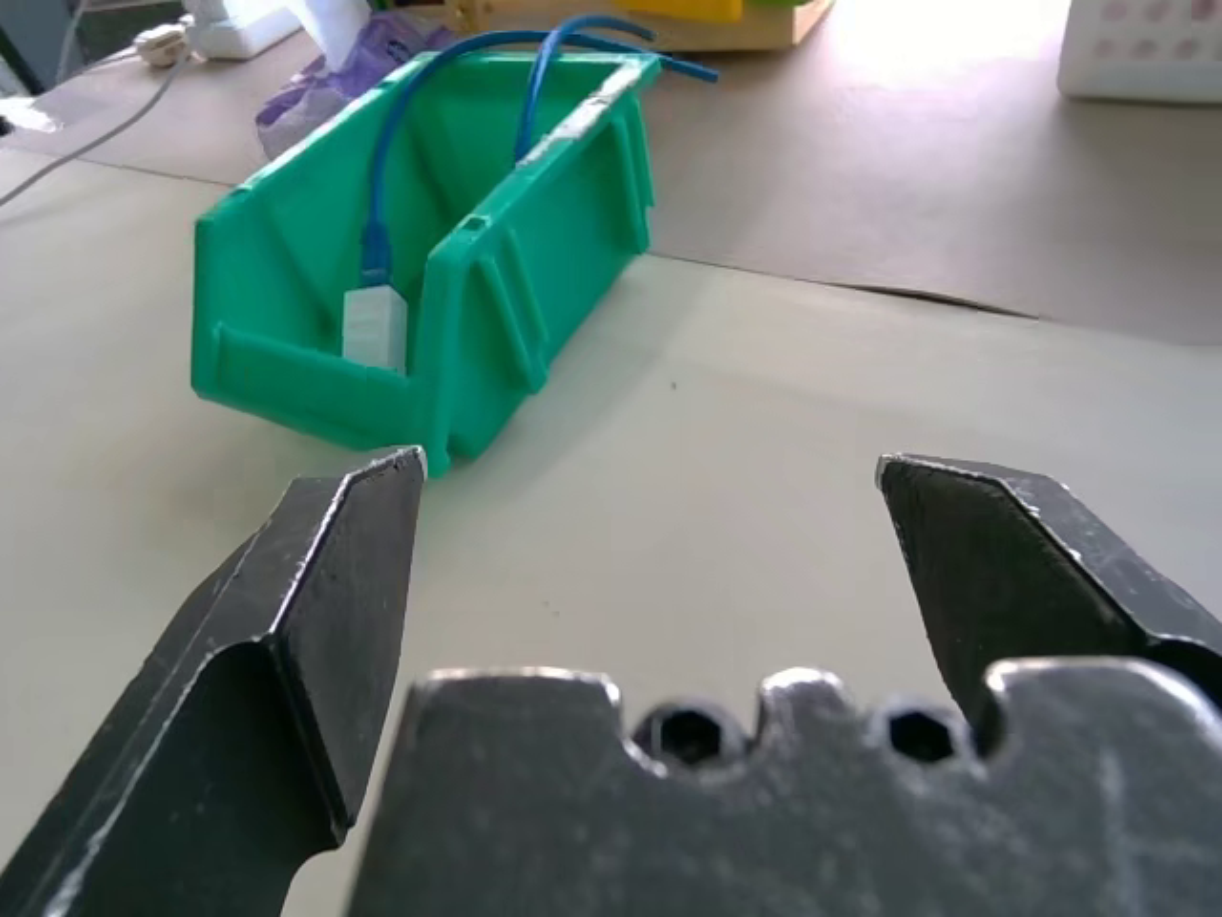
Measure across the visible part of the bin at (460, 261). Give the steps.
True size: about 16.2 cm
Endpoints: (195, 253), (622, 267)
Apparent size = sqrt((622 - 195)^2 + (267 - 253)^2) = 427 px
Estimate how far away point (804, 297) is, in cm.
29.8
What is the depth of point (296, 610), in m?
0.062
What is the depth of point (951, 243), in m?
0.300
